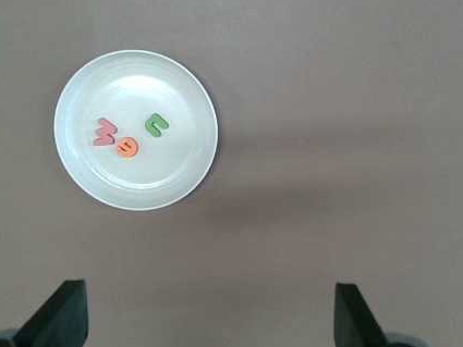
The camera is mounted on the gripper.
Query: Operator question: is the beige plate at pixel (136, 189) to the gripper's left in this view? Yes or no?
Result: yes
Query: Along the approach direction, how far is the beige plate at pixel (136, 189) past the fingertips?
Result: 37.7 centimeters
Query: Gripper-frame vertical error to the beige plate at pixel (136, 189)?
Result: down by 5.0 centimeters
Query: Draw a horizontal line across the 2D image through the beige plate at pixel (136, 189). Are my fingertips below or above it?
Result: below
